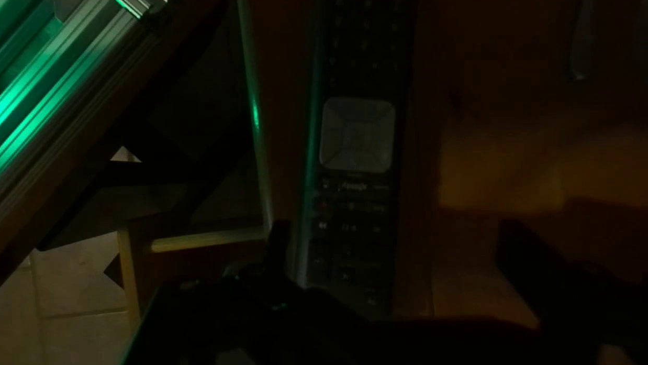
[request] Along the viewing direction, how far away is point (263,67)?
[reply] 20.7 cm.
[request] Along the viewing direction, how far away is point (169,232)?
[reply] 35.9 cm.
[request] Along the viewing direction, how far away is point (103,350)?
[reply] 108.4 cm.
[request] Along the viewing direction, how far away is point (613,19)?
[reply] 20.7 cm.
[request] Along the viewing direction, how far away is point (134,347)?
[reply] 8.4 cm.
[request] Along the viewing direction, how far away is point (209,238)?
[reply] 33.8 cm.
